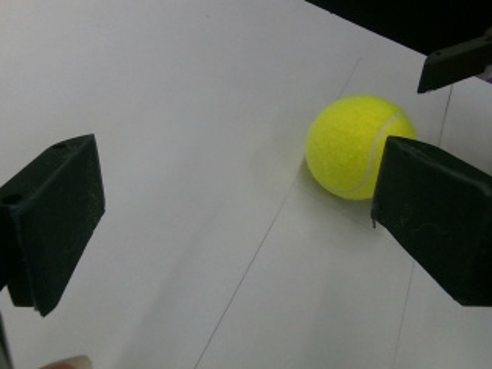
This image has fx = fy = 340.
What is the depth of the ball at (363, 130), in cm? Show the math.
Physical span ≈ 6.5 cm
Edge pixels: (321, 187), (386, 100)
Apparent span = √((386 - 321)² + (187 - 100)²) = 109 px
Distance = focal length × physical span / apparent span = 340 × 6.5 / 109 = 20.3 cm
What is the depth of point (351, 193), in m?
0.208
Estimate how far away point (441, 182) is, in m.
0.072
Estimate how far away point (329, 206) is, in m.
0.232
